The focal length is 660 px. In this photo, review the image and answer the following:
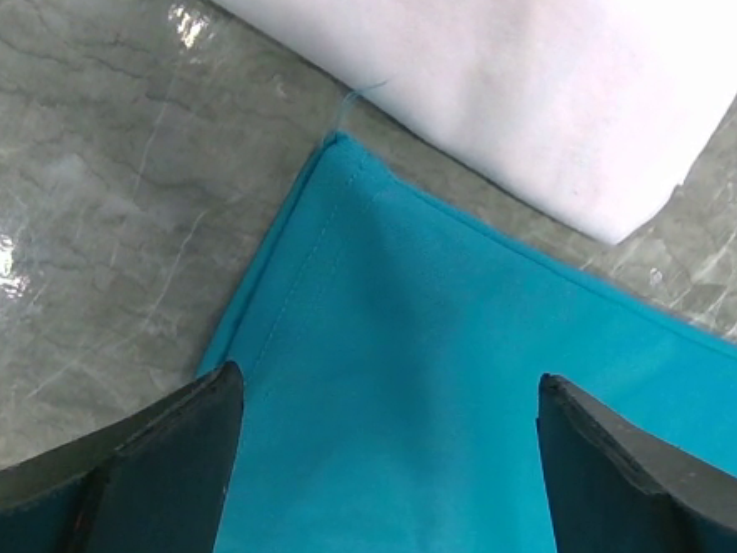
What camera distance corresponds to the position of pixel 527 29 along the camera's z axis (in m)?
0.17

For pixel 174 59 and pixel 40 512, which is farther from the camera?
pixel 174 59

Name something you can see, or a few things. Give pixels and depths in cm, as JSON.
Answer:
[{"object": "teal cloth", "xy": [417, 405], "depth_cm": 23.1}, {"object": "white shirt", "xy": [501, 39], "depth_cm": 17.4}]

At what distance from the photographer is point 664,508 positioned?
0.07 metres

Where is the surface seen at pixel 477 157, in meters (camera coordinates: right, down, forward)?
(0.033, -0.035, 0.195)

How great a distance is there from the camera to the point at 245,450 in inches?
8.39

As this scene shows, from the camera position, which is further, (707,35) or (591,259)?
(591,259)

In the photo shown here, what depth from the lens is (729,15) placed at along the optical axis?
0.630 feet

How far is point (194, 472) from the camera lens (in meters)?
0.12

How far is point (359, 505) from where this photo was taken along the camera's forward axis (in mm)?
237

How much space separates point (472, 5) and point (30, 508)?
0.15m

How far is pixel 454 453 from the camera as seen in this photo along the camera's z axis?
9.60 inches

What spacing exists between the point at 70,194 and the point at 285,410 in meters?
0.09

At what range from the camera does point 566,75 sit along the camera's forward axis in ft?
0.61

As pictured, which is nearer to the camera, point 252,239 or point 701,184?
point 252,239

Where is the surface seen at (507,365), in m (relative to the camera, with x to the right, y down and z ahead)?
(0.052, 0.033, 0.239)

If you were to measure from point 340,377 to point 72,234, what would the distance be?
0.09 m

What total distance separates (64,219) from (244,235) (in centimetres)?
4.6
